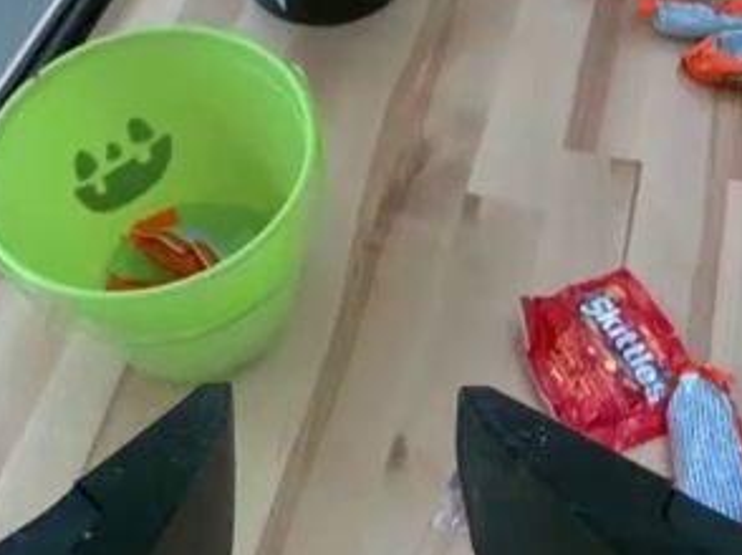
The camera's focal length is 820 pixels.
Input: I need the width of the red wrapper at [606, 349].
Output: I'd say 7.2 cm.
Input: Find the real distance, not the image one, between the green cup at [162, 119] and the red wrapper at [606, 349].
Output: approx 24.5 cm
Input: Where along the depth axis is the red wrapper at [606, 349], counting from the camera?
Output: Maybe 38.5 cm.
